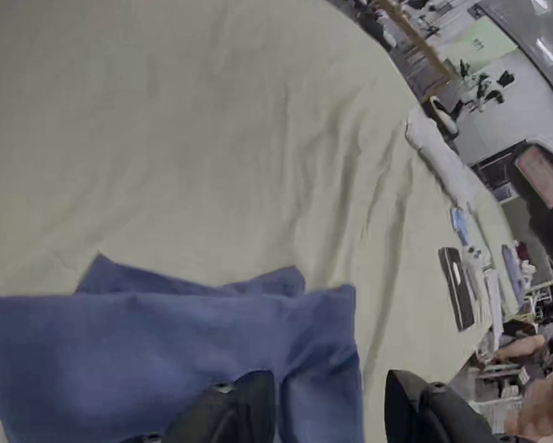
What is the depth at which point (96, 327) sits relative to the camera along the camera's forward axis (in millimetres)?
124

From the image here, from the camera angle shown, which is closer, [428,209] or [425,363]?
[425,363]

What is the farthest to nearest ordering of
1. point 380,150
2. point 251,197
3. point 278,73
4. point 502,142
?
point 502,142 > point 380,150 > point 278,73 > point 251,197

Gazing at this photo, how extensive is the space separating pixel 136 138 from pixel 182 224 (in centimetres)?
8.4

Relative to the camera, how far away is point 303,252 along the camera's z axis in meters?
0.26

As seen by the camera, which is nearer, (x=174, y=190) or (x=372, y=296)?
(x=174, y=190)

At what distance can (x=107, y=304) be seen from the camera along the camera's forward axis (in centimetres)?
13.4

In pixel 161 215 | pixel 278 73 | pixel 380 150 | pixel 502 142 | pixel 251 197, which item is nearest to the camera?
pixel 161 215

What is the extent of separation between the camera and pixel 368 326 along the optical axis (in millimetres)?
257

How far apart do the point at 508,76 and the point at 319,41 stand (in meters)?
4.01

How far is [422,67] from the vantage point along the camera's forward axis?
3798 mm

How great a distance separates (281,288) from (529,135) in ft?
17.75

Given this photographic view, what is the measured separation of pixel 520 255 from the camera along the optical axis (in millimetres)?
2216

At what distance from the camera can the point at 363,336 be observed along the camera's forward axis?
248mm

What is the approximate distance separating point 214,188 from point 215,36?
234 mm

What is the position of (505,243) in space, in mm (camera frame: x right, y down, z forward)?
(1996, 132, 1753)

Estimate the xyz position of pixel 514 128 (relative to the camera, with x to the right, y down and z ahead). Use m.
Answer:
(3.931, -1.797, 3.173)

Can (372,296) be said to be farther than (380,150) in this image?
No

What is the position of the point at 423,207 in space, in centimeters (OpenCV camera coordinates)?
(27.2, -3.2, 45.1)

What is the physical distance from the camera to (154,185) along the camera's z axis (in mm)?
197

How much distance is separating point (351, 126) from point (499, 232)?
2119 millimetres

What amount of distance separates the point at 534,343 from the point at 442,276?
5.914 ft

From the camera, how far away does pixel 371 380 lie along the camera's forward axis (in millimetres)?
229
